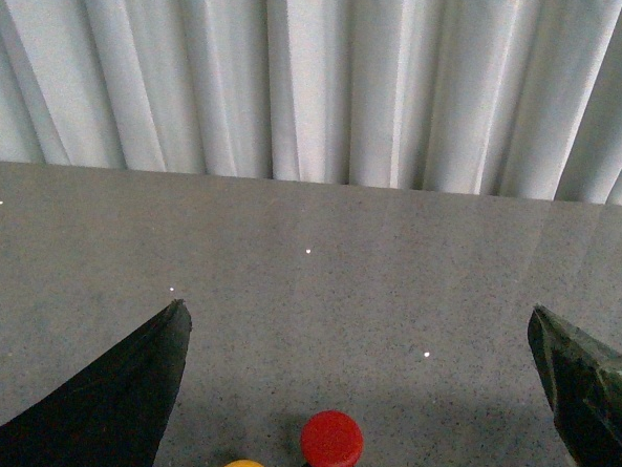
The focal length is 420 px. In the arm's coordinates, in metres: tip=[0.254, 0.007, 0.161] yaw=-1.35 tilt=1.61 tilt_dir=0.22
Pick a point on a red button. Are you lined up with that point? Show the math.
Red button: at (333, 441)
Where the gripper would land if lowered straight down: below the picture
Offset right in the picture: about 0.004 m
Offset up in the picture: about 0.079 m
Picture right, in the arm's axes = (cos(yaw), sin(yaw)) = (cos(-1.35), sin(-1.35)) = (0.219, -0.976)
Picture up, in the arm's axes = (-sin(yaw), cos(yaw)) = (0.976, 0.219)
Move = offset right * picture right + offset up * picture up = 0.004 * (0.219, -0.976) + 0.079 * (0.976, 0.219) = (0.078, 0.013) m
New position = tip + move = (0.254, 0.007) + (0.078, 0.013) = (0.332, 0.020) m
Distance to move = sqrt(0.078^2 + 0.013^2) = 0.079 m
Lined up (within 0.02 m)? 0.079 >= 0.02, so no
